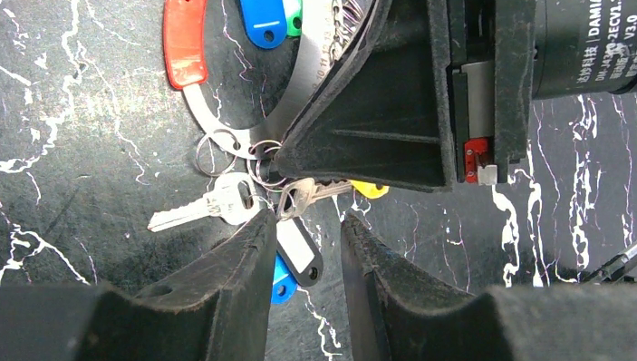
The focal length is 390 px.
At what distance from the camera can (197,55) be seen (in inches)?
7.15

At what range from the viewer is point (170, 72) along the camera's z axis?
0.18 m

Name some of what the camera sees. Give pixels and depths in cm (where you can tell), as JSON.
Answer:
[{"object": "bare silver key", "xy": [198, 209], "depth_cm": 18.5}, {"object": "blue tag", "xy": [282, 278]}, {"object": "black tag", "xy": [303, 256], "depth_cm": 21.5}]

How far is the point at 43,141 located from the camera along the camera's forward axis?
154 mm

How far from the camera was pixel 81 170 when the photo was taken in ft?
0.53

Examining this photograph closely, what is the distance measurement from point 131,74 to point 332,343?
176mm

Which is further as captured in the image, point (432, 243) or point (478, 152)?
point (432, 243)

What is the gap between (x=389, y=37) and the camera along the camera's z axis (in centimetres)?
12.1

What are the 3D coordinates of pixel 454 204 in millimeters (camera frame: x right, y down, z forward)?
(96, 17, 279)

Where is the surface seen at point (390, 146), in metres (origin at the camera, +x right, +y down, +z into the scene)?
(0.029, -0.014, 0.159)

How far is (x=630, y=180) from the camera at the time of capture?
425 millimetres

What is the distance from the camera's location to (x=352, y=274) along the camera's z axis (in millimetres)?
104

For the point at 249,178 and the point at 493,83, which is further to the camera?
the point at 249,178

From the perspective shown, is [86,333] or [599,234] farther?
[599,234]

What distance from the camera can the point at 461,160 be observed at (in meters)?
0.14

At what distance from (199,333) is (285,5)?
7.35 inches

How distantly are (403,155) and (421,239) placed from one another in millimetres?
120

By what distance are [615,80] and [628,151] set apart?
38.6 centimetres
